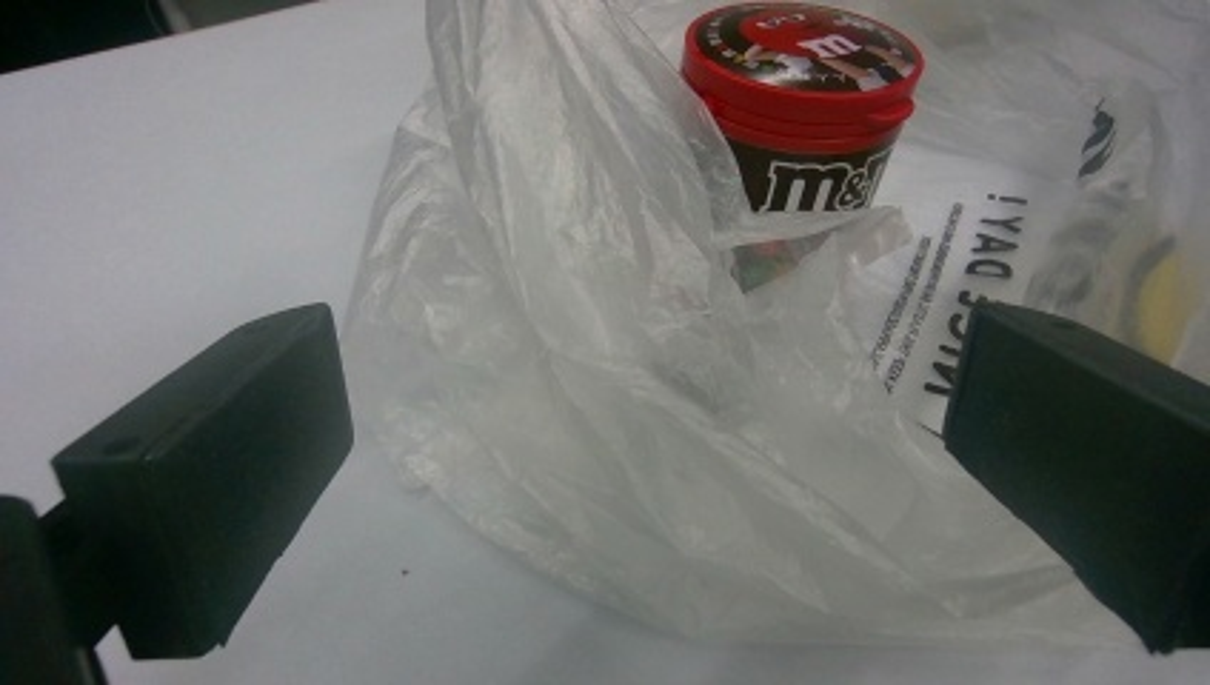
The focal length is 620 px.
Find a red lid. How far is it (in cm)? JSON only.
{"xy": [800, 69], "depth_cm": 15.5}
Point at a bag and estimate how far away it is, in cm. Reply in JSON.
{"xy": [649, 420], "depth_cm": 9.6}
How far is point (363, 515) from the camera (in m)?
0.150
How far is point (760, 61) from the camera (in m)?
0.158
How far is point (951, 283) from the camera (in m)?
0.213
